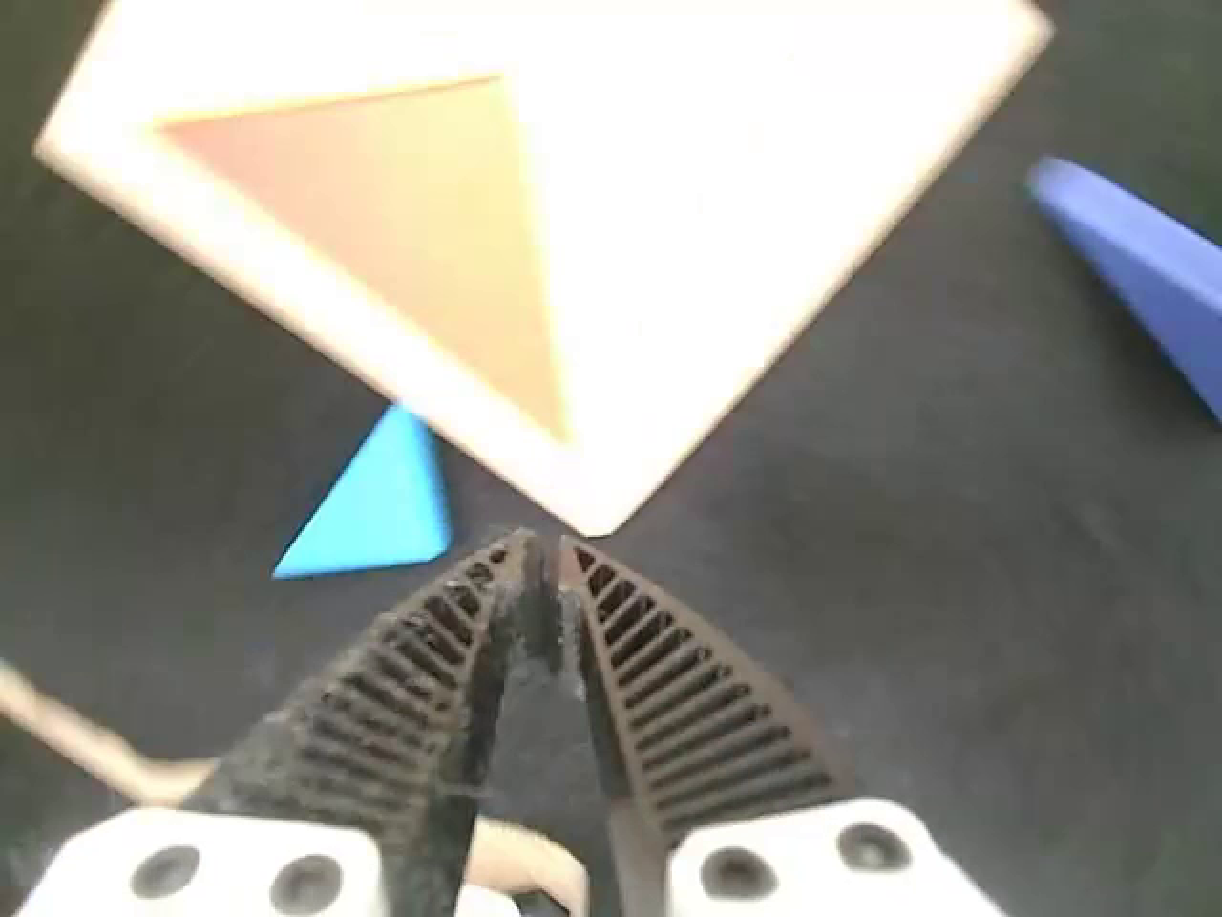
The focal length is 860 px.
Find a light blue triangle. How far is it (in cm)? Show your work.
Location: (373, 505)
Opposite edges: (332, 487), (433, 559)
Apparent size = √((433 − 332)² + (559 − 487)²) = 124 px
Real size ≈ 2.5 cm
Distance = focal length × real size ÷ apparent size = 860 × 2.5 ÷ 124 = 17.3 cm
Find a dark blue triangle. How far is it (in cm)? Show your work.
Location: (1146, 237)
Opposite edges: (1121, 299), (1198, 235)
Apparent size = √((1198 − 1121)² + (299 − 235)²) = 100 px
Real size ≈ 1.9 cm
Distance = focal length × real size ÷ apparent size = 860 × 1.9 ÷ 100 = 16.3 cm
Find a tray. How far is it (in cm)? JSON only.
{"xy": [764, 213], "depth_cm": 16.4}
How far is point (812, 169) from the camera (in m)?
0.162
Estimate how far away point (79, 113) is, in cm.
15.4
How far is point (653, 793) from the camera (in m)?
0.084
